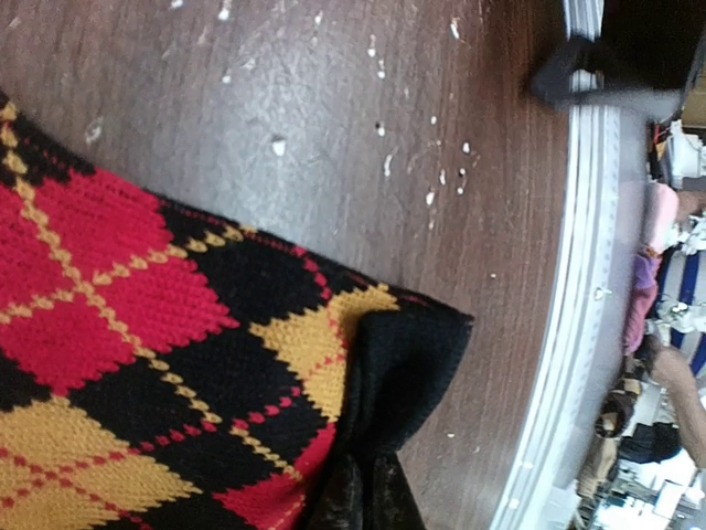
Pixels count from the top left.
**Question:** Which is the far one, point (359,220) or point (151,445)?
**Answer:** point (359,220)

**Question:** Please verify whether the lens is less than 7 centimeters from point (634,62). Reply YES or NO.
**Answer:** NO

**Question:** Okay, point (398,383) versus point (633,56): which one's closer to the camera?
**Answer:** point (398,383)

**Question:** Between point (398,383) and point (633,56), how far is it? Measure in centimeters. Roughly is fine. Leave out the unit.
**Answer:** 19

